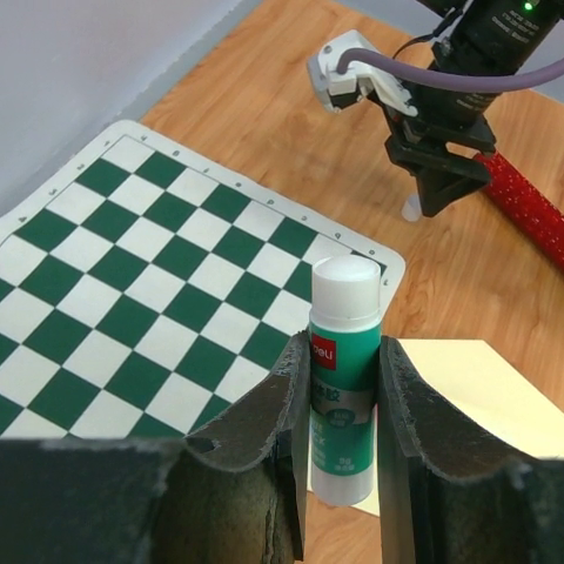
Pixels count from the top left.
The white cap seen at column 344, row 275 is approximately 1.7 cm in width.
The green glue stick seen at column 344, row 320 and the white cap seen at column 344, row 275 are 1.1 cm apart.
